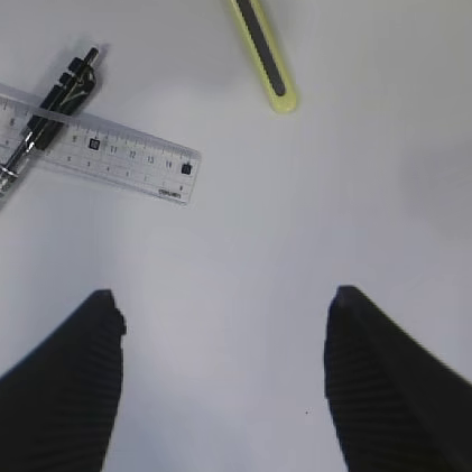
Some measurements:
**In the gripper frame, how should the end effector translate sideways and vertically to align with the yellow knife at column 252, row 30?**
You'd move 2 cm to the right and 3 cm up.

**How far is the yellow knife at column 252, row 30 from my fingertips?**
Estimated at 20 cm.

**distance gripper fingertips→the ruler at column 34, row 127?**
About 19 cm.

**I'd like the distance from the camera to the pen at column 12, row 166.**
Somewhere near 28 cm.

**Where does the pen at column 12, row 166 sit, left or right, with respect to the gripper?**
The answer is left.

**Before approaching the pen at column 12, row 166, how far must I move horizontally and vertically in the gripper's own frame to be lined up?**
In the gripper frame, pointing the fingers straight at the pen at column 12, row 166 calls for a shift of 10 cm to the left and 3 cm down.

